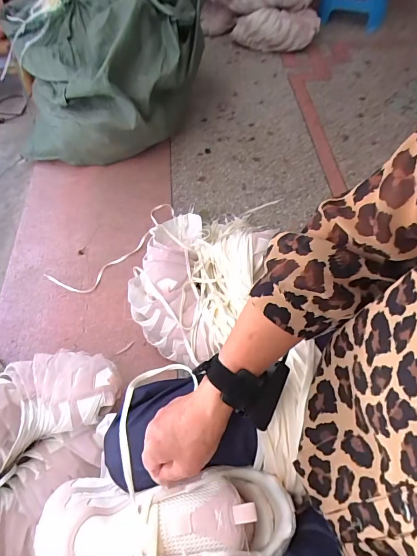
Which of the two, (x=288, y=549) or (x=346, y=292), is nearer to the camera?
(x=346, y=292)

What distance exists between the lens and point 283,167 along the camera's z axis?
128.3cm

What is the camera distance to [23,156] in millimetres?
1260

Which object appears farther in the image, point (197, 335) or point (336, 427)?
point (197, 335)

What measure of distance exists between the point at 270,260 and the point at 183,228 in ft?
2.474

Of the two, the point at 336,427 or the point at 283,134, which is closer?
the point at 336,427

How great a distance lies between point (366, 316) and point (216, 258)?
24.35 inches

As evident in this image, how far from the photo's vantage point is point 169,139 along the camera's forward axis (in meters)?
1.254

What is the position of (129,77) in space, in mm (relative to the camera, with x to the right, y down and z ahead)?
(-227, -578, 977)

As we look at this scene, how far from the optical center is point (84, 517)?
0.362 meters

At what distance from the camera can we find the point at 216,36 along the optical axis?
5.986 ft

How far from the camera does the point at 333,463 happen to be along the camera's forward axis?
323mm

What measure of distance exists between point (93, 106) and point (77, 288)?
0.539 meters

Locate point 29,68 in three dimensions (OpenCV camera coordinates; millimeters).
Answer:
(-555, -648, 1032)

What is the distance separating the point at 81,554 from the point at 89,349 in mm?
596

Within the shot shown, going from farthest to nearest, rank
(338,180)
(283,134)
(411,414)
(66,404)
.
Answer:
1. (283,134)
2. (338,180)
3. (66,404)
4. (411,414)

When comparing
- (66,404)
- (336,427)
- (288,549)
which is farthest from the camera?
(66,404)

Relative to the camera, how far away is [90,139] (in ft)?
3.624

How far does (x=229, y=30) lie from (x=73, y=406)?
6.547 feet

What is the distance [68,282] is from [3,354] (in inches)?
9.89

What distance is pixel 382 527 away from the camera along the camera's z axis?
0.881 feet

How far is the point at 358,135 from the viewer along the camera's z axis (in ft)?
4.537

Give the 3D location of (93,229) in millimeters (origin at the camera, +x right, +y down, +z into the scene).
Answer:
(-383, -163, 1135)
